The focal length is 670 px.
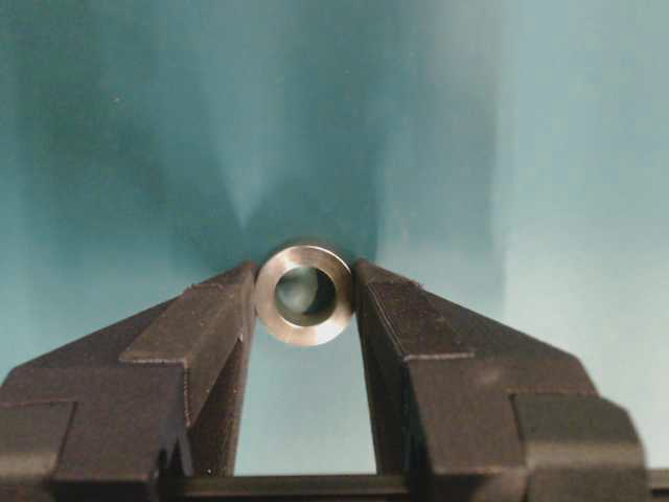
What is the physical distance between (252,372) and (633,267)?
101 mm

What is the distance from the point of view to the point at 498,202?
164mm

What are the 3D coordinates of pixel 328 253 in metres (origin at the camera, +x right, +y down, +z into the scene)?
(0.002, 0.002, 0.157)

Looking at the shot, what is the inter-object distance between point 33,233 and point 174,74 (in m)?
0.052

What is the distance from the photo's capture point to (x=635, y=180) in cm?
16.3

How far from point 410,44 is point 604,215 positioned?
0.211ft

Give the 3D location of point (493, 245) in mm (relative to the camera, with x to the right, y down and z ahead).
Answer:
(43, 0, 166)

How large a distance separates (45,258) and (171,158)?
41 millimetres

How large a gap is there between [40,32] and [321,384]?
0.358 feet

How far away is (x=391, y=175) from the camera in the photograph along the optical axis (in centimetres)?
16.2

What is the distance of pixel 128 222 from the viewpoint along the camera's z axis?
16.3 cm

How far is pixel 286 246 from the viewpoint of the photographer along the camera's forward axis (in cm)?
15.9

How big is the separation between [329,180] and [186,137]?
36 mm

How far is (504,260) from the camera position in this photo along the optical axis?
0.548 feet

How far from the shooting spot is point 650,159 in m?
0.162

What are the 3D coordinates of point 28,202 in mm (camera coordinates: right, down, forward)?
(-71, -11, 161)

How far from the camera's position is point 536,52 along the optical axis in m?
0.156

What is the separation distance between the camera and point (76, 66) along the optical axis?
15.4 centimetres
